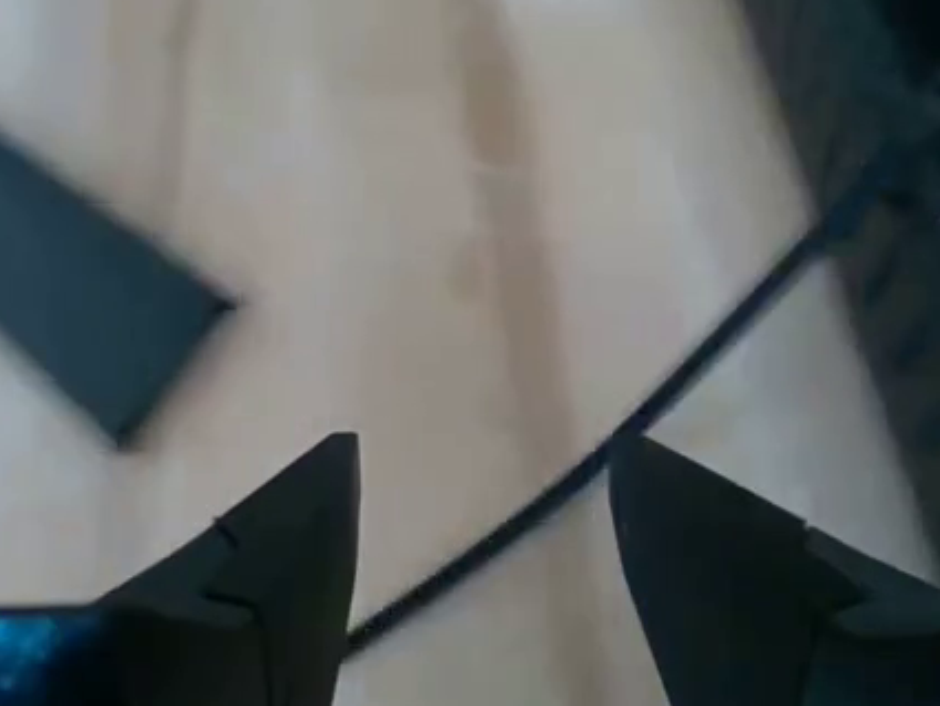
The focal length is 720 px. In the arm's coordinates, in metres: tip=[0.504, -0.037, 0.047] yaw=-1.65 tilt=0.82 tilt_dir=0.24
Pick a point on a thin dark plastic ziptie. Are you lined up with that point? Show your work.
Thin dark plastic ziptie: at (830, 224)
Where the gripper would land, going straight down: (558, 523)
Offset right in the picture ≈ 0.064 m
Offset up in the picture ≈ 0.058 m
Picture right, in the arm's axes = (cos(yaw), sin(yaw)) = (cos(-1.65), sin(-1.65)) = (-0.079, -0.997)
Picture up, in the arm's axes = (-sin(yaw), cos(yaw)) = (0.997, -0.079)
Move = offset right · picture right + offset up · picture up = 0.064 · (-0.079, -0.997) + 0.058 · (0.997, -0.079) = (0.053, -0.068) m
Target = tip + move = (0.504, -0.037) + (0.053, -0.068) = (0.557, -0.105) m
Length of the move = √(0.053² + (-0.068)²) = 0.086 m
Lined up (within 0.02 m)? 0.086 ≥ 0.02, so no
